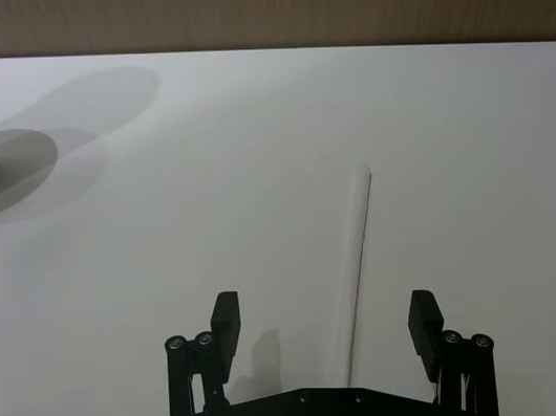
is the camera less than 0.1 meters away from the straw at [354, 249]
no
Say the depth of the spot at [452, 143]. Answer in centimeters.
30.7
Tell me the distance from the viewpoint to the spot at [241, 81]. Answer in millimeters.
373
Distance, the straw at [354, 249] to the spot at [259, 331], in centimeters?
7.5
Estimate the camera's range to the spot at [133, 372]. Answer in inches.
8.2
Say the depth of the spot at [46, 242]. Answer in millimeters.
265
